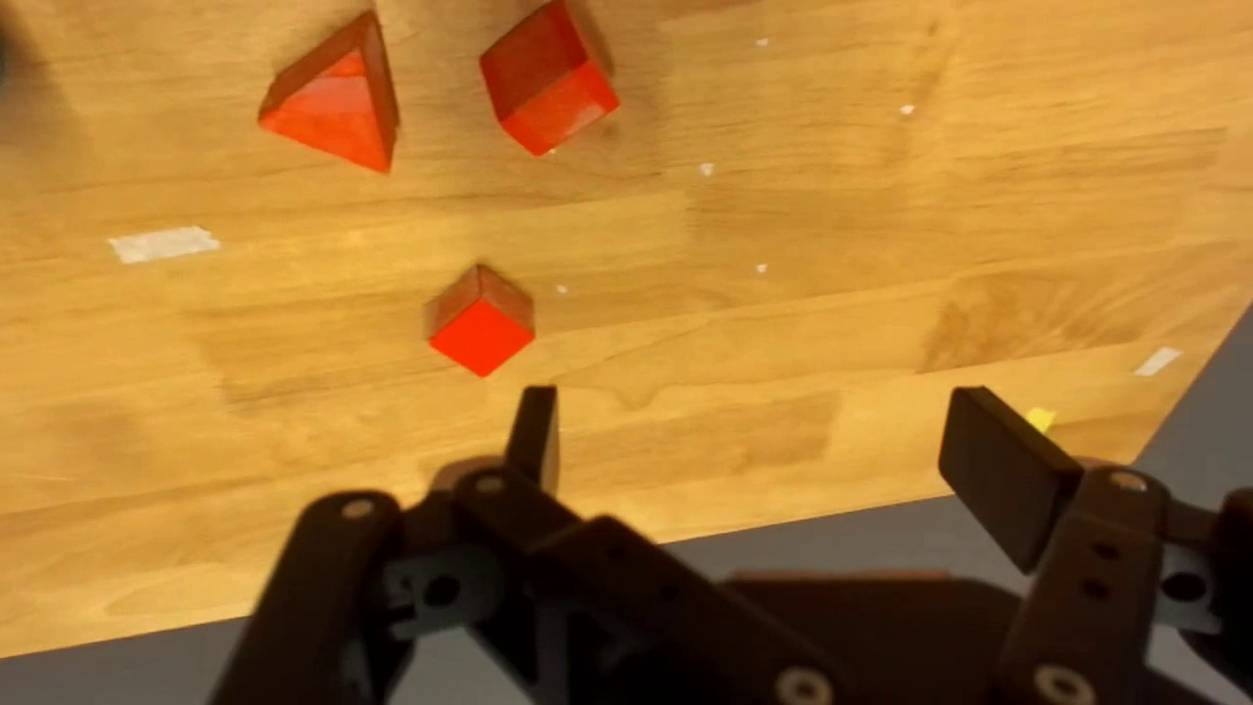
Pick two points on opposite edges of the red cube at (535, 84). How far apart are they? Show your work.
Physical size ≈ 4.0 cm
Edge pixels: (495, 110), (589, 51)
Apparent size = sqrt((589 - 495)^2 + (110 - 51)^2) = 111 px
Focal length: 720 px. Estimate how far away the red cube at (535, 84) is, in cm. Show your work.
Distance = focal length * physical size / apparent size = 720 * 4.0 / 111 = 25.9 cm
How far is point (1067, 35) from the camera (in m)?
0.32
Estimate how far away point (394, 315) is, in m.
0.36
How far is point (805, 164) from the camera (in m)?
0.34
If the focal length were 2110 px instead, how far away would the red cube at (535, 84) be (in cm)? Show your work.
Distance = focal length * physical size / apparent size = 2110 * 4.0 / 111 = 76.0 cm
